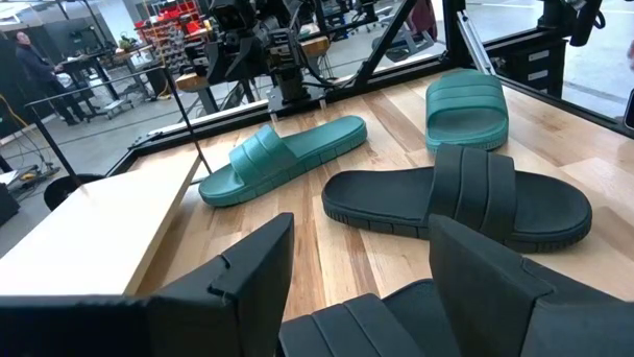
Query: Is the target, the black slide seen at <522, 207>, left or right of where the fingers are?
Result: Right
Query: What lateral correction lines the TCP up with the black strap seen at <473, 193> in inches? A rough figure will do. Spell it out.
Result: Right four inches
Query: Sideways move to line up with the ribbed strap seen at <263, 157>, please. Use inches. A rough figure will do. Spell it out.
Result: Left four inches
